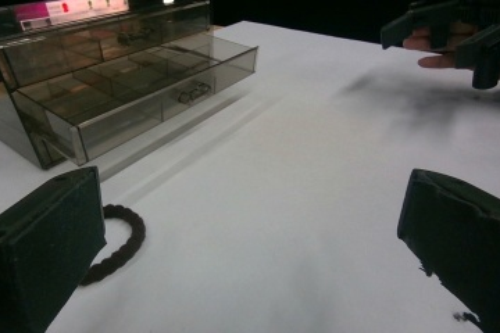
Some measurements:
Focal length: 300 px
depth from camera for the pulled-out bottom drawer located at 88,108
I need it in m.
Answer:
0.266 metres, roughly.
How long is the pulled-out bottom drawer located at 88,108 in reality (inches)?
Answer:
Around 8.9 inches, longest side.
